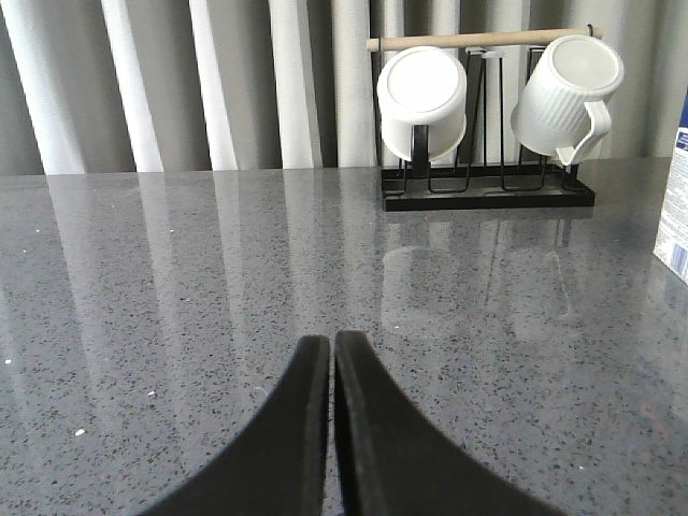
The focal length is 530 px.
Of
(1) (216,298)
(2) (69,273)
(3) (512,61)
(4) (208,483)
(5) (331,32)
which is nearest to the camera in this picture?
(4) (208,483)

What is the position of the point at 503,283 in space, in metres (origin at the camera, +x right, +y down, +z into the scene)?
(0.126, 0.039, 0.418)

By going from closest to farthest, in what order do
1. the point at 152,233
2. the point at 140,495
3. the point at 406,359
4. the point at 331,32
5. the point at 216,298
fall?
1. the point at 140,495
2. the point at 406,359
3. the point at 216,298
4. the point at 152,233
5. the point at 331,32

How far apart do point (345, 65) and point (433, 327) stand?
1.528 ft

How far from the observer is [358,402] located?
8.3 cm

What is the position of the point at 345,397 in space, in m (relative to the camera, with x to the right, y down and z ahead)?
(0.000, 0.027, 0.088)

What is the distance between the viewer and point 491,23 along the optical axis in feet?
2.274

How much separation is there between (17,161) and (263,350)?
2.249ft

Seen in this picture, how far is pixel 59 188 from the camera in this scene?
28.82 inches

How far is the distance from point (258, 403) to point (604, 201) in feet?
1.480

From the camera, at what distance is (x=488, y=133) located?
711 mm

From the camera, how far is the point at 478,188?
0.640 meters

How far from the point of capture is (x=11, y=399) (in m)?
0.316

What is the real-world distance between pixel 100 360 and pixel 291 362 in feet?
0.979

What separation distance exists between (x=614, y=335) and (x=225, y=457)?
1.107ft

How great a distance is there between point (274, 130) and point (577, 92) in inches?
17.52

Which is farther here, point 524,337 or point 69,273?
point 69,273

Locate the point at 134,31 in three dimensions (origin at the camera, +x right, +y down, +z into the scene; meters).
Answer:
(-0.280, -0.270, 0.709)

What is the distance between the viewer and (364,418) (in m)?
0.078

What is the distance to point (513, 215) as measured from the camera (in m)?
0.554

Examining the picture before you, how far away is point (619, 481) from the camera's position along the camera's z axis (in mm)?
242

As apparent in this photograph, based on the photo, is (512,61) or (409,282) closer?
(409,282)

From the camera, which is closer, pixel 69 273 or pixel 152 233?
pixel 69 273
